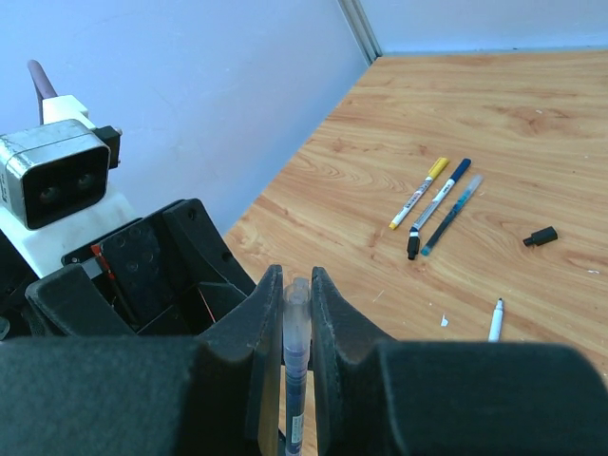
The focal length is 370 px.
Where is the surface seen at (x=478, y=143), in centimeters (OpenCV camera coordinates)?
(27.2, -12.5, 56.4)

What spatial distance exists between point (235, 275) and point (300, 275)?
0.391 meters

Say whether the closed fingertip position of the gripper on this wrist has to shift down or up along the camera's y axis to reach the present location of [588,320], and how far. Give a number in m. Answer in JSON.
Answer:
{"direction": "down", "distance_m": 0.074}

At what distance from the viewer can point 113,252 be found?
7.34 inches

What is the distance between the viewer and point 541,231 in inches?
16.65

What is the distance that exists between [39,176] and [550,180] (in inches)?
20.87

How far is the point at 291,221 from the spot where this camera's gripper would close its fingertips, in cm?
54.1

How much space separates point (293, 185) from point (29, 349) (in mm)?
725

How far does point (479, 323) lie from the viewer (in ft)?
1.349

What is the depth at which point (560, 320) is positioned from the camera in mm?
372

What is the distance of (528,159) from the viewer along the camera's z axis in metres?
0.501

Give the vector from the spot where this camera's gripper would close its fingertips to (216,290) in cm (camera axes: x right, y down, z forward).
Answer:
(-4.2, 1.7, 6.2)

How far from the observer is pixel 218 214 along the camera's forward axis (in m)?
0.825

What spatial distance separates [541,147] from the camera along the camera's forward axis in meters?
0.502

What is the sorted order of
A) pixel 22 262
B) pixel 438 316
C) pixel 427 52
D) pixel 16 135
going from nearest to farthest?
pixel 16 135 < pixel 22 262 < pixel 438 316 < pixel 427 52

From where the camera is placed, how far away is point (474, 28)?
27.00 inches

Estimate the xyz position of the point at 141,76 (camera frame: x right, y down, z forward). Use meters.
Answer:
(-0.284, -0.264, 0.649)

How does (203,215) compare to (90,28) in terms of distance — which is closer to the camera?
(203,215)

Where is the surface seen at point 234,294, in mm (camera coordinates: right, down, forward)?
(-37, 38, 204)

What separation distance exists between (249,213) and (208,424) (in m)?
0.746

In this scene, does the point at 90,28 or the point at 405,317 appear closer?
the point at 405,317

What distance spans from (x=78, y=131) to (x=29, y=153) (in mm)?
25

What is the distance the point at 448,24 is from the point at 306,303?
2.544 feet

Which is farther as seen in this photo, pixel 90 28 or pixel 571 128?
pixel 90 28

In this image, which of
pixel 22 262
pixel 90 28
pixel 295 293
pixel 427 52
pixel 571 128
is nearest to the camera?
pixel 295 293

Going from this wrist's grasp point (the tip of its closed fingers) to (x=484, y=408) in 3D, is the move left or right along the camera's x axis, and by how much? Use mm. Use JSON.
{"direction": "right", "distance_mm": 22}

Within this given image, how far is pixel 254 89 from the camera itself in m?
0.782
